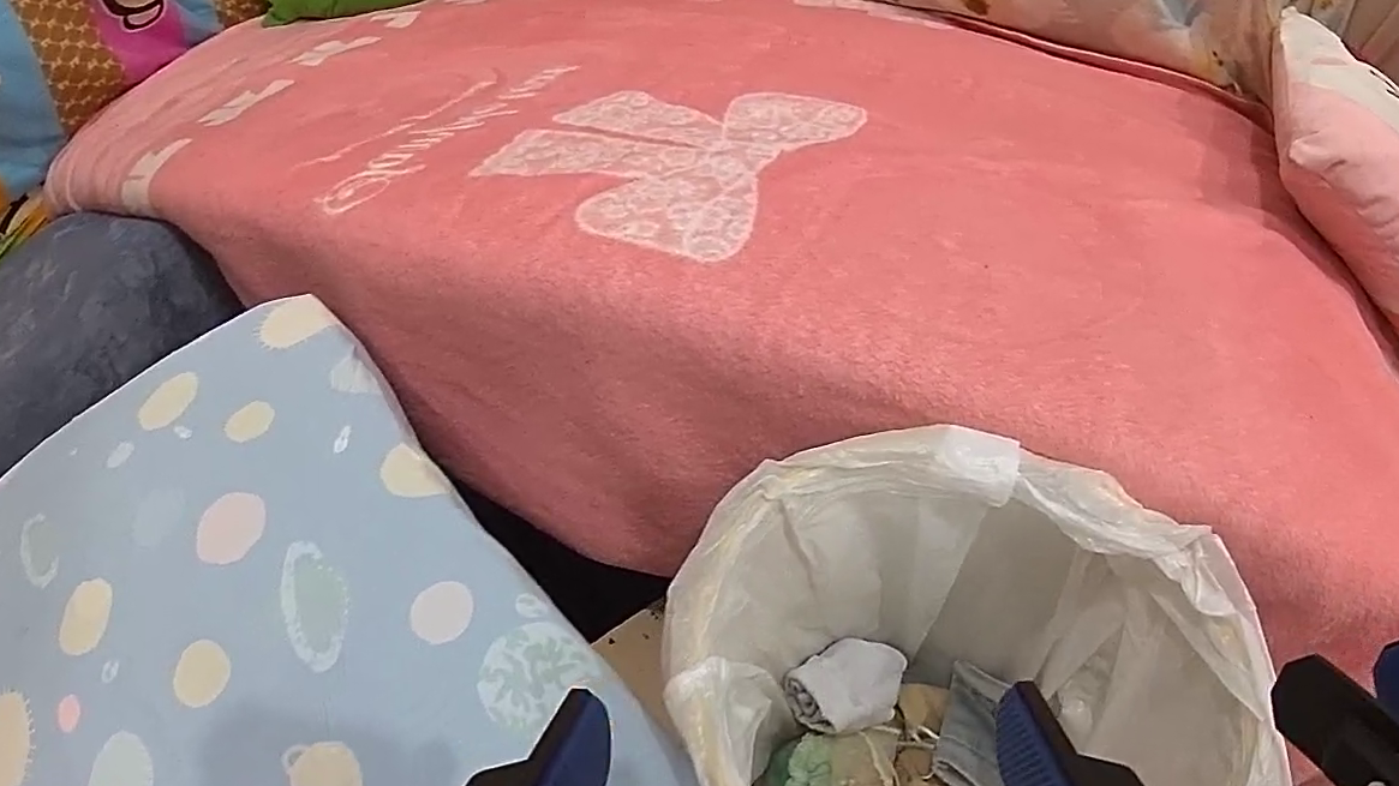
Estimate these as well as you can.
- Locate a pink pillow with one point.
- [1398, 227]
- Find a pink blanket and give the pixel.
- [858, 263]
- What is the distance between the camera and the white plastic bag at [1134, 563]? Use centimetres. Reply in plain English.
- It's 32.9 cm away.
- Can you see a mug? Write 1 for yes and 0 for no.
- 0
